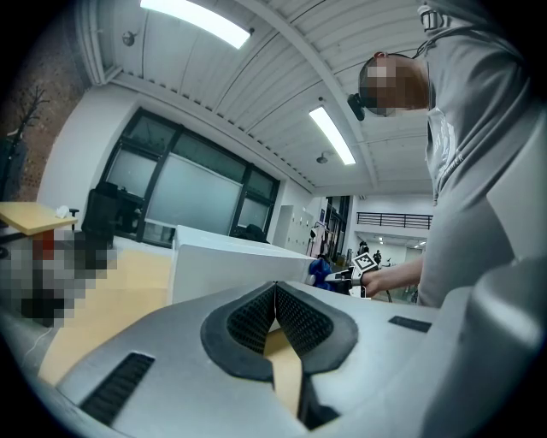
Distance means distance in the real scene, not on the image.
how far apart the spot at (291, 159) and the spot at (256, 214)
1.63 meters
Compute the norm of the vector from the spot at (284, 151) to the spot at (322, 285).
2.98 meters
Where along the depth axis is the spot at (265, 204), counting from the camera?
3.42 meters
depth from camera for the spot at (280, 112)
1.74 meters
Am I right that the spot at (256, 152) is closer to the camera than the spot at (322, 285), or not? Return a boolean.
false
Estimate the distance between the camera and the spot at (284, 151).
2.80 meters
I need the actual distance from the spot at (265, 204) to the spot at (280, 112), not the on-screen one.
2.17 meters
